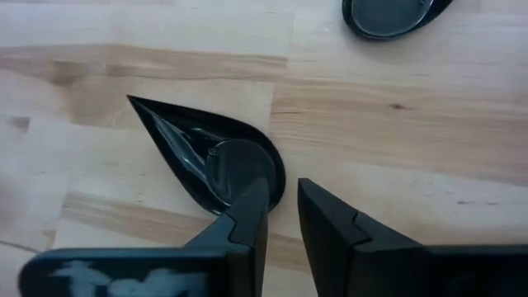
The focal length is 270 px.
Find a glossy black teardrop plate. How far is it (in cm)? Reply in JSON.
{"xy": [220, 155], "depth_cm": 15.0}
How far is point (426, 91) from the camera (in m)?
0.14
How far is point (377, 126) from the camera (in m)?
0.14
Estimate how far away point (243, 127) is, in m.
0.15
